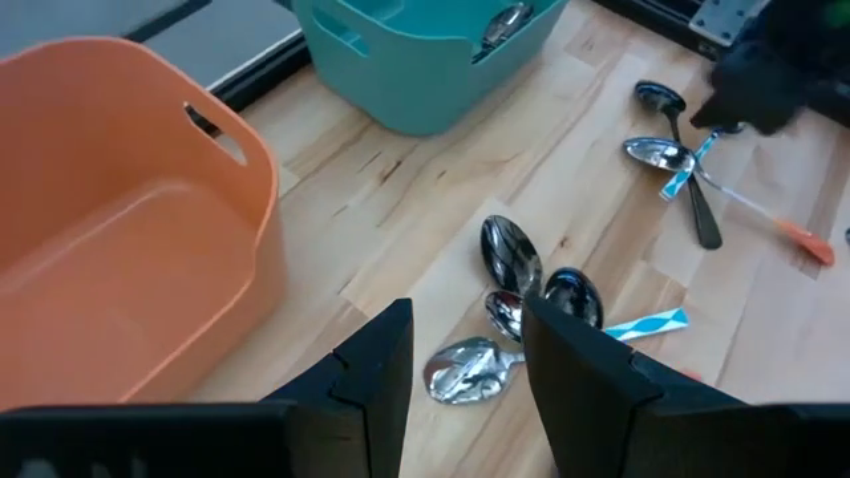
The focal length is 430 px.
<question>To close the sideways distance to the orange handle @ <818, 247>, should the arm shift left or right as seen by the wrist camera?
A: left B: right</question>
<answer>B</answer>
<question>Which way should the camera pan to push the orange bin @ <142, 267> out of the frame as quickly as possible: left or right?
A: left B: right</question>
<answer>B</answer>
